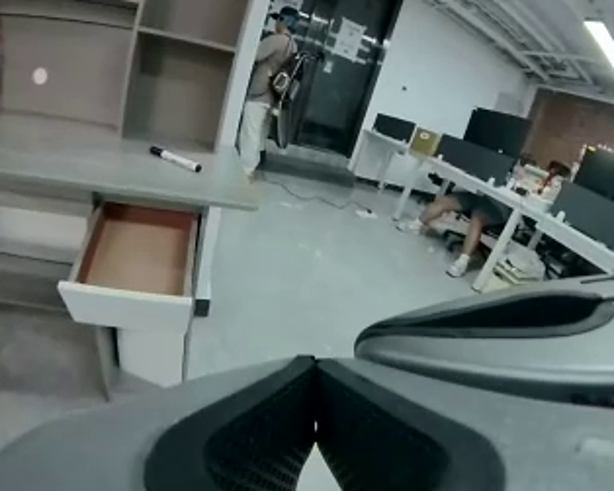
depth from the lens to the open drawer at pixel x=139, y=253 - 0.53 meters
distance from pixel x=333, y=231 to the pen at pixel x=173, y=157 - 1.81 meters
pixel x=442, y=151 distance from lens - 2.47 meters
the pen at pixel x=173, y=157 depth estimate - 0.59 meters
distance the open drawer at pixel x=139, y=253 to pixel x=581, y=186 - 2.23 meters
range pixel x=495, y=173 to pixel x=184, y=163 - 2.26 meters
